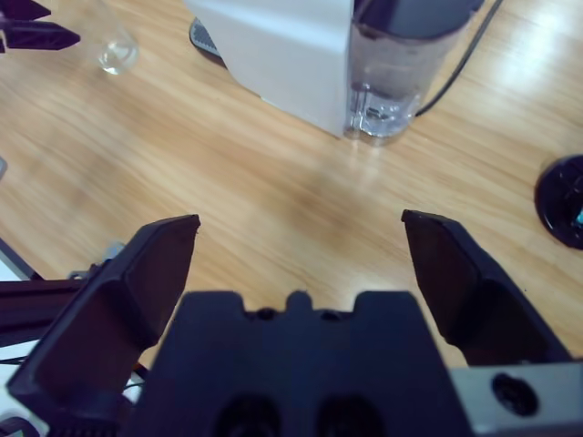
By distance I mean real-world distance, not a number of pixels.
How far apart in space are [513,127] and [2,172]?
0.74 m

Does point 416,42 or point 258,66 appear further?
point 258,66

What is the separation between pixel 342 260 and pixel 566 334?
0.25 m

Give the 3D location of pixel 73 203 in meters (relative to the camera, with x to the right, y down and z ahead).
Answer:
(-0.329, -0.040, 0.391)

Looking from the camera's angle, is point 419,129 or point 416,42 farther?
point 419,129

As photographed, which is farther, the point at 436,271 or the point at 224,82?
the point at 224,82

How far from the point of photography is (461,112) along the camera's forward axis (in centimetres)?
33.1

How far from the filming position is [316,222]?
1.104 feet

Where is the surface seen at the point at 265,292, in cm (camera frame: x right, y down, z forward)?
(-4.1, 7.6, 33.2)

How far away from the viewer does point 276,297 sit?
33.0cm

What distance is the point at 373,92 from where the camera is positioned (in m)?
0.24

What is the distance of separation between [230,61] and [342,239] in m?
0.26

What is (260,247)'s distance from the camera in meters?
0.34

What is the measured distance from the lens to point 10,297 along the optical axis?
219mm

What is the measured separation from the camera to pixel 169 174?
14.75 inches

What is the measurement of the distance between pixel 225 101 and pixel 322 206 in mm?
205

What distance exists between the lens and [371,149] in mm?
340
